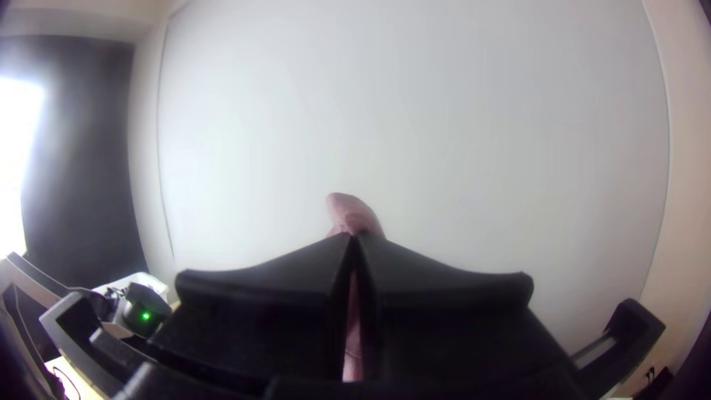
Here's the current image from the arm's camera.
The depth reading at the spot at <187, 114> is 0.795m.
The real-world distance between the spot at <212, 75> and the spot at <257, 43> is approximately 0.220m.
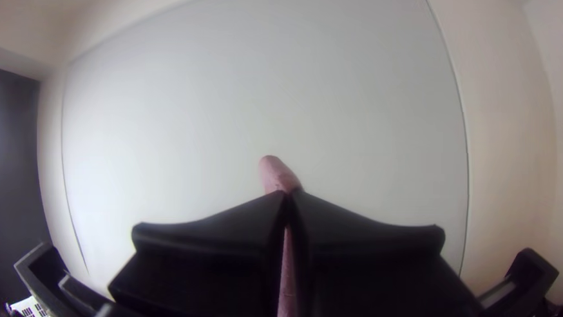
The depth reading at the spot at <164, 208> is 0.675m.
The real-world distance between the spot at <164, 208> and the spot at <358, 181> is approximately 0.635m.
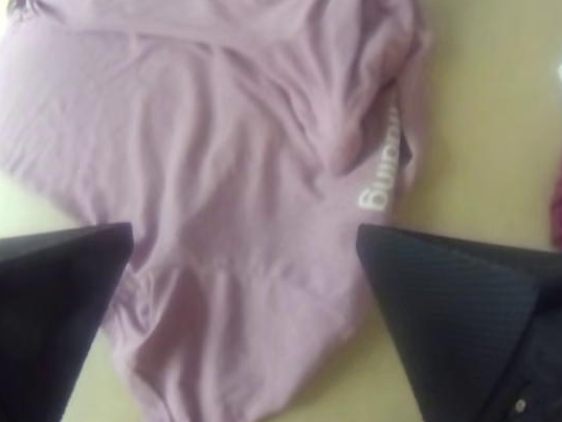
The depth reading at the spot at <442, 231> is 0.238m.
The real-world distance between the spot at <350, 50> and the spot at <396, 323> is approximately 0.213m.
